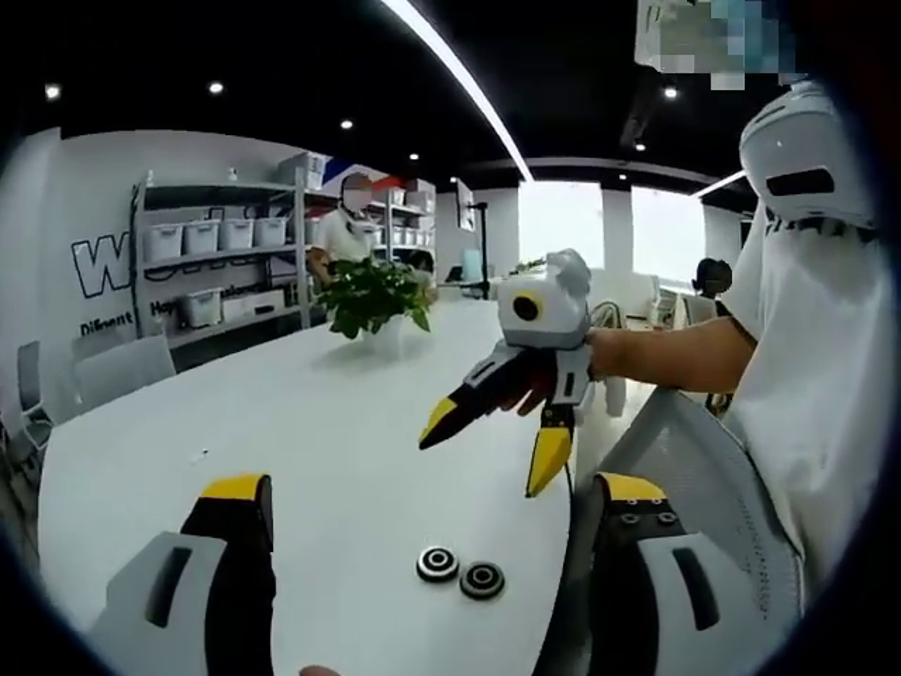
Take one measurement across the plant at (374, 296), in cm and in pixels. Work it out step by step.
Actual size ≈ 31.8 cm
Opposite edges: (322, 302), (422, 291)
Apparent size = √((422 − 322)² + (302 − 291)²) = 101 px
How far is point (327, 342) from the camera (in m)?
1.10
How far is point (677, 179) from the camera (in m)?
3.94
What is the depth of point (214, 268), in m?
2.05
